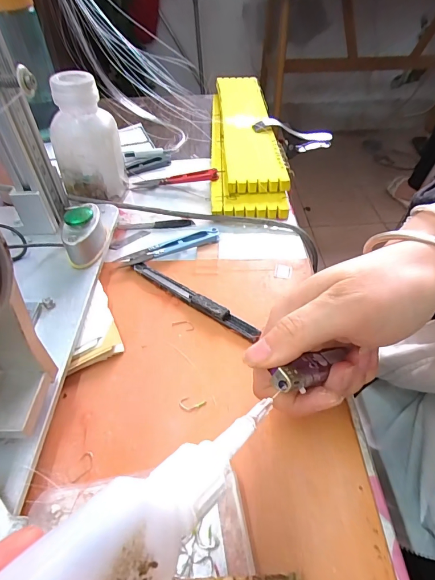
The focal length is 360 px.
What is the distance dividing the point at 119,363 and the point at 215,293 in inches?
3.71

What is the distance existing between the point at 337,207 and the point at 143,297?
137.6cm

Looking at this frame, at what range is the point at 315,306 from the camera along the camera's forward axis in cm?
17.2

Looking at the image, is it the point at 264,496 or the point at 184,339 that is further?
the point at 184,339

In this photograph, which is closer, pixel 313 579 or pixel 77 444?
pixel 313 579

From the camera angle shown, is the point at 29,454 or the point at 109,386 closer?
the point at 29,454

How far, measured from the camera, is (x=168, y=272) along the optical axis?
313mm

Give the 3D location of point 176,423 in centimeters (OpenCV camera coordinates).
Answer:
(-2.5, 8.3, 22.2)

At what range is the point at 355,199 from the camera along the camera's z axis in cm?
155.0

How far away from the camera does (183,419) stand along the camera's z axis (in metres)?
0.22

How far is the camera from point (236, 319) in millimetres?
273

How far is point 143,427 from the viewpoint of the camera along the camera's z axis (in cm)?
22.1

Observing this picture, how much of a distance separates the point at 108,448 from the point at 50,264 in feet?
0.54

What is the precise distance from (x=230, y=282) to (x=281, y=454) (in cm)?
14.4

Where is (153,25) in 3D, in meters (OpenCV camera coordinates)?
(-0.288, -1.189, 1.604)

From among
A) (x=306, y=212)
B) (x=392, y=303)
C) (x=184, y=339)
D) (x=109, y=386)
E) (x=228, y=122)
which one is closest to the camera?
(x=392, y=303)

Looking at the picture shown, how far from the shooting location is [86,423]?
222 millimetres

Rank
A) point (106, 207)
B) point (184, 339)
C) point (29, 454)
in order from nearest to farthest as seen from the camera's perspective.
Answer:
point (29, 454), point (184, 339), point (106, 207)

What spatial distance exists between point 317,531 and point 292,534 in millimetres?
13

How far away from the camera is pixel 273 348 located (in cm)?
17.7

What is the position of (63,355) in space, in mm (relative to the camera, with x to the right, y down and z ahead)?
(-102, 43, 236)

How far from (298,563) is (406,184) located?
5.223ft

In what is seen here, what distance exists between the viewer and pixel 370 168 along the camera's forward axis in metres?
1.75
